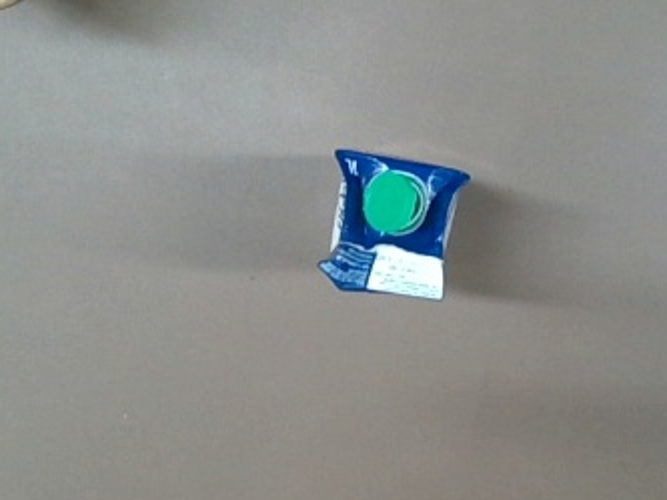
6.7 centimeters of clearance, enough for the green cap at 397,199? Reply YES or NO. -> YES.
